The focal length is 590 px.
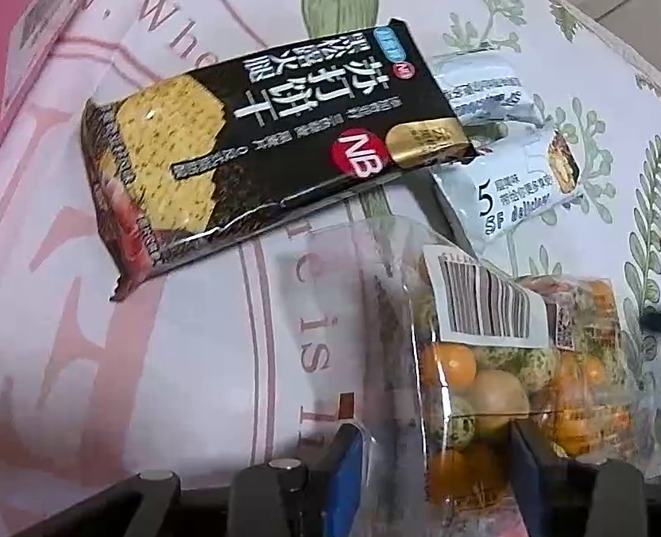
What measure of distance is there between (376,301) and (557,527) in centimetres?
10.9

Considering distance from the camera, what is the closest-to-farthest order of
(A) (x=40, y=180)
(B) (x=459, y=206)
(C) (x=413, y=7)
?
(A) (x=40, y=180)
(B) (x=459, y=206)
(C) (x=413, y=7)

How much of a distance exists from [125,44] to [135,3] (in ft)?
0.065

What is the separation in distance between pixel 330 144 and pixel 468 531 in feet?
0.389

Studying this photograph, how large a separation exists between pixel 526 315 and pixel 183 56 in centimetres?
14.5

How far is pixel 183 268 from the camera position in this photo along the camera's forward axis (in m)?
0.175

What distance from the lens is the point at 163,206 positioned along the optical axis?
16.0cm

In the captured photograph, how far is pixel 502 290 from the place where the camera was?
167mm

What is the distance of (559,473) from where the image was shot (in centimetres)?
10.4

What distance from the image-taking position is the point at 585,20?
40.4cm

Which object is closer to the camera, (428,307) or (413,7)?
(428,307)

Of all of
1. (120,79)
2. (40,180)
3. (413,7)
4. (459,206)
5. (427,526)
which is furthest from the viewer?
(413,7)

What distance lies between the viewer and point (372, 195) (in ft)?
0.702

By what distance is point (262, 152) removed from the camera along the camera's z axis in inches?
6.81

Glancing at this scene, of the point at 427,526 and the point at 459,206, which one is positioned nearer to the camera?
the point at 427,526

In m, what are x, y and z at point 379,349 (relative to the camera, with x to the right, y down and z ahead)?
(0.015, 0.025, 0.185)

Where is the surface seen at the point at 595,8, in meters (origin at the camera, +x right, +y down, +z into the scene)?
(0.558, -0.585, 1.127)

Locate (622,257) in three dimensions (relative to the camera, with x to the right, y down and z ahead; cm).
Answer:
(15.2, -0.7, 28.6)

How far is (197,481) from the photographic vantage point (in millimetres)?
153

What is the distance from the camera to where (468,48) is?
0.281m

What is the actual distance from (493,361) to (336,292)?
0.059 m

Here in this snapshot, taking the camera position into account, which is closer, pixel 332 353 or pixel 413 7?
pixel 332 353

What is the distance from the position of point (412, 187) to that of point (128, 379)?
12.6 cm
